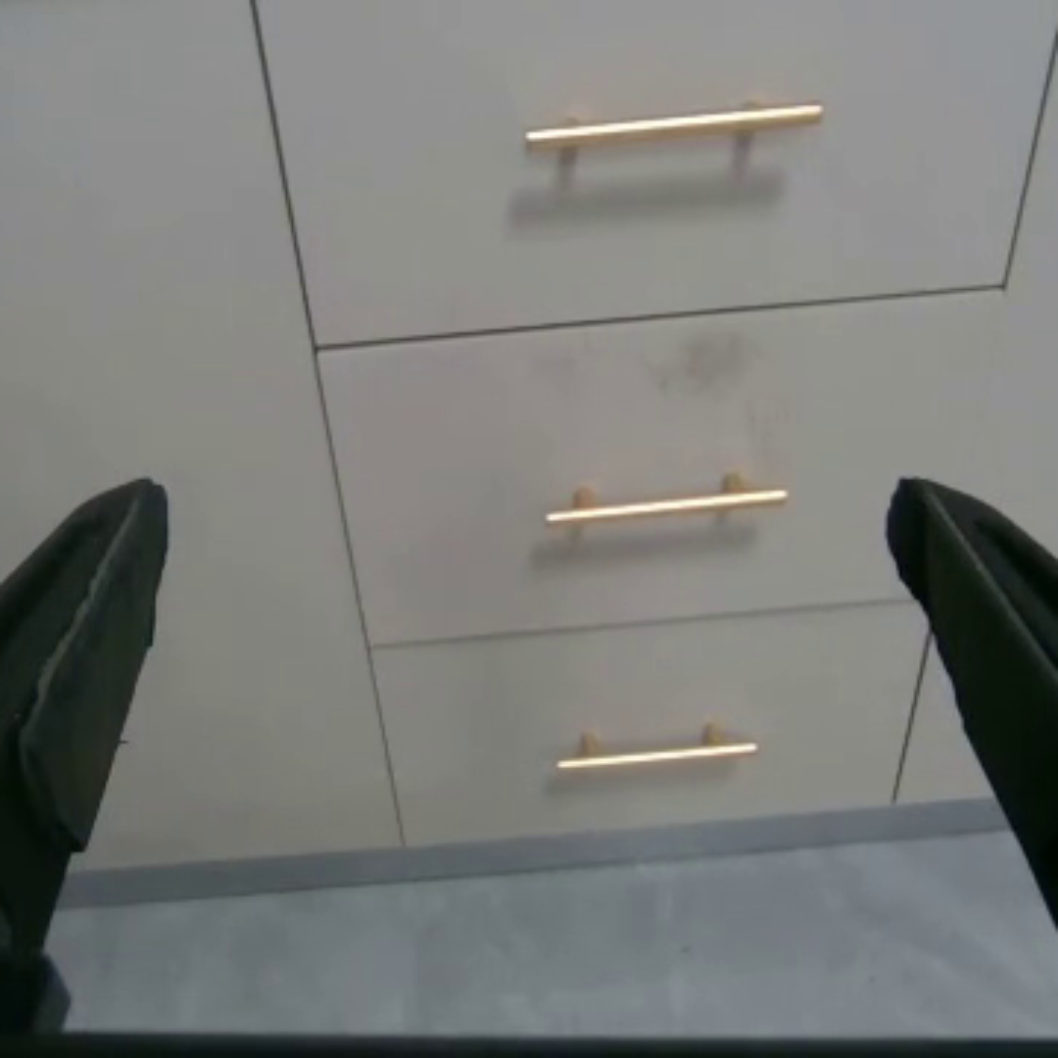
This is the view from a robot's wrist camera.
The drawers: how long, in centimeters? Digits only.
41.6
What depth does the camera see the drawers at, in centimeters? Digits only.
61.4
